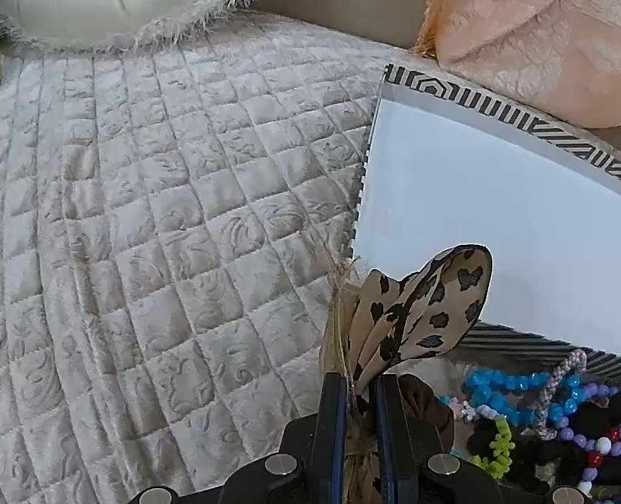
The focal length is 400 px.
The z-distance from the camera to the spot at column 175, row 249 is 0.23 m.
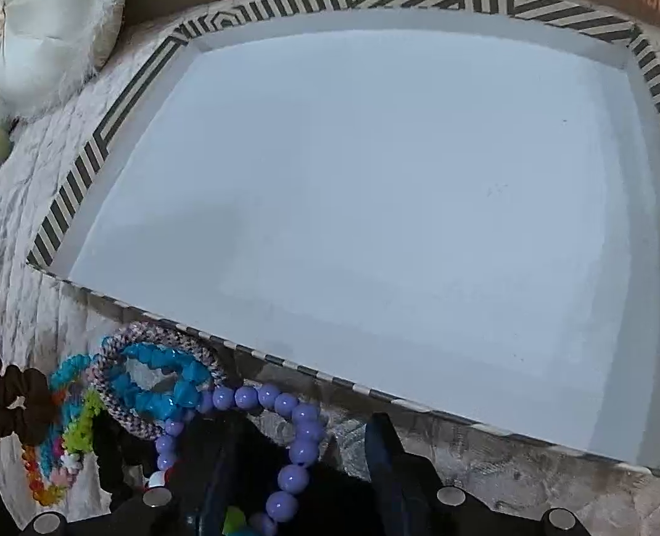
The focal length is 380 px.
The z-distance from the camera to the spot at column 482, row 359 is 0.12 m.
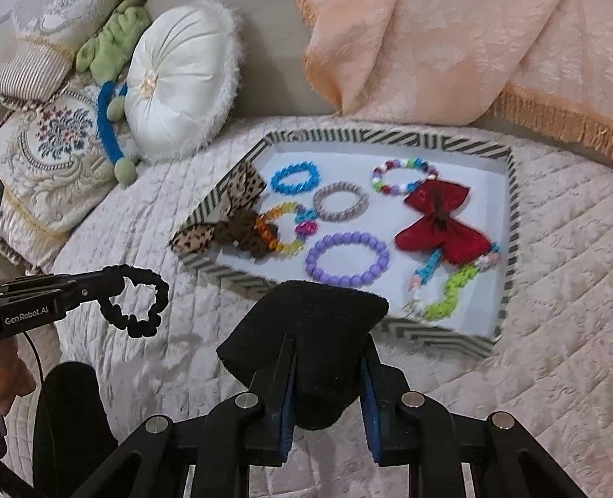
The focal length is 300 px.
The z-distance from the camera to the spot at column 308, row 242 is 0.29 m.
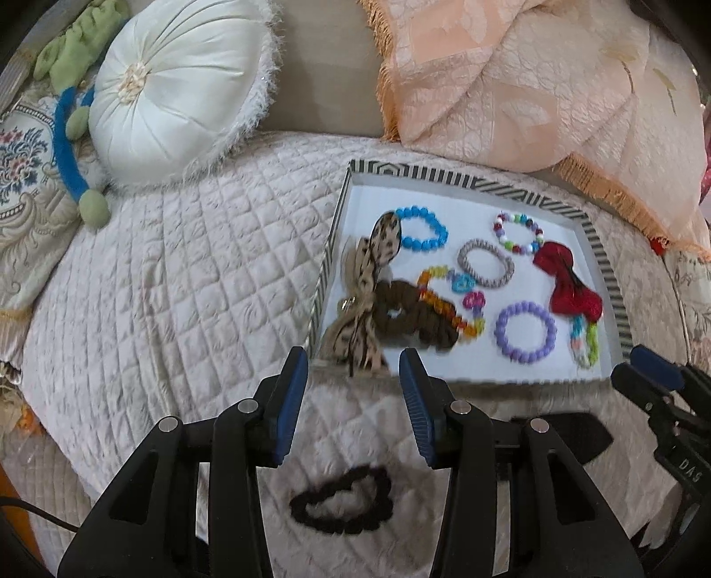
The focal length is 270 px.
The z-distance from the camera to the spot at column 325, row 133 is 0.42 m.
